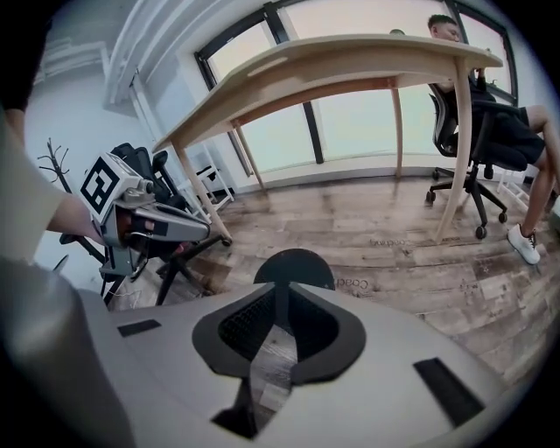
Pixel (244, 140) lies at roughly 1.03 m from the camera.
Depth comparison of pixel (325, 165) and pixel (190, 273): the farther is pixel (325, 165).
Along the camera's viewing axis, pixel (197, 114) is 0.35 m out.
